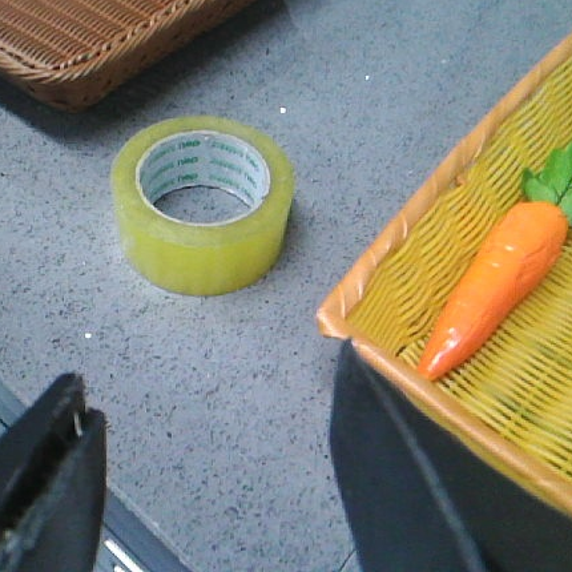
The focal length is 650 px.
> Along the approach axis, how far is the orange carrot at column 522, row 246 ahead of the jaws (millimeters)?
It's 252 mm.
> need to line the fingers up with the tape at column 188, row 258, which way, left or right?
From what I can see, left.
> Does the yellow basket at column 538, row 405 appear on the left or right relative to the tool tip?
Hmm, right.
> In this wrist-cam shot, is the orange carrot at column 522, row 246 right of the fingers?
Yes.
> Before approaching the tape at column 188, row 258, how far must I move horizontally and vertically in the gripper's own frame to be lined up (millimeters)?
The alignment correction needed for the tape at column 188, row 258 in the gripper frame is 12 mm left and 70 mm down.
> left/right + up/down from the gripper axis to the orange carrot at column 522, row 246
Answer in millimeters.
The sideways and vertical offset from the gripper's axis to the orange carrot at column 522, row 246 is 177 mm right and 65 mm down.
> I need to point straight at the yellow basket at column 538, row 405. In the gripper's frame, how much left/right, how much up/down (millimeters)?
Move the gripper 174 mm right and 135 mm down.
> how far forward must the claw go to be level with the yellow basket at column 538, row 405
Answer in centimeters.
About 20.0 cm, forward only.
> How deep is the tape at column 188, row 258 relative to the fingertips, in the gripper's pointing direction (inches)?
Roughly 9.6 in.
